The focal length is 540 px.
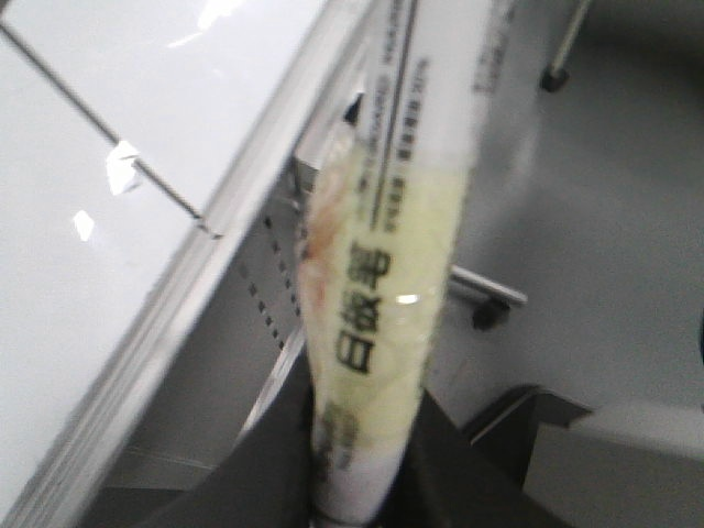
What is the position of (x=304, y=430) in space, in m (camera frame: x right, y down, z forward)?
(-0.007, 0.028, 0.082)

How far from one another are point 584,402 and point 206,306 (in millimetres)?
1031

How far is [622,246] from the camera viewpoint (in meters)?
1.206

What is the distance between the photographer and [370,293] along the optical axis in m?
0.079

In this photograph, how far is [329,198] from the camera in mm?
88

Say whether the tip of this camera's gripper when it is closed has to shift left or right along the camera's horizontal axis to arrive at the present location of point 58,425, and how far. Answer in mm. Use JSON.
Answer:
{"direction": "left", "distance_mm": 94}

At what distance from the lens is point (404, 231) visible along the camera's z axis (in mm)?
76

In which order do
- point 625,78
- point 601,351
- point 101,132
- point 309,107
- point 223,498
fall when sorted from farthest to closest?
point 625,78 > point 601,351 > point 309,107 > point 101,132 > point 223,498

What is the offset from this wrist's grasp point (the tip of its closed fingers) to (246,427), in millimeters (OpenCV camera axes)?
(-114, 167, 472)

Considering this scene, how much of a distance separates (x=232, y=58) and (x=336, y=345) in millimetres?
172

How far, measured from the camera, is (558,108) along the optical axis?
1367mm

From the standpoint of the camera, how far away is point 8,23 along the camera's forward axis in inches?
6.84

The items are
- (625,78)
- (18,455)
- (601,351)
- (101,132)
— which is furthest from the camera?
(625,78)

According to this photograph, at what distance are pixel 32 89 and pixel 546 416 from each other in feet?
2.929

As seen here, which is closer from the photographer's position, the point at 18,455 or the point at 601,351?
the point at 18,455

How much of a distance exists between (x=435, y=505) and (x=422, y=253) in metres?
0.032

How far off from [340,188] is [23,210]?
0.137 m

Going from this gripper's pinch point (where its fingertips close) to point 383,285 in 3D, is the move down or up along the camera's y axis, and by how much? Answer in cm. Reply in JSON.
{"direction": "up", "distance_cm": 2.7}

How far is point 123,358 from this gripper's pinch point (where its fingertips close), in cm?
10.6

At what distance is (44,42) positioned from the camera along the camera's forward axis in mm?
180

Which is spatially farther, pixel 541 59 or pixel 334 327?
pixel 541 59

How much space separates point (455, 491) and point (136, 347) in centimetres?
15.0

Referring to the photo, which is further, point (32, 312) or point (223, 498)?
point (32, 312)

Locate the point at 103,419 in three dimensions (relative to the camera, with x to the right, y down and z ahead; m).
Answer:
(-0.082, 0.059, 0.181)

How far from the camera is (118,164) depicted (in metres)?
0.192

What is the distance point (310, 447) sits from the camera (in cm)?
7.9

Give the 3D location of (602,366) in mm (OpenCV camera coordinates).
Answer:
(497, 248, 1089)
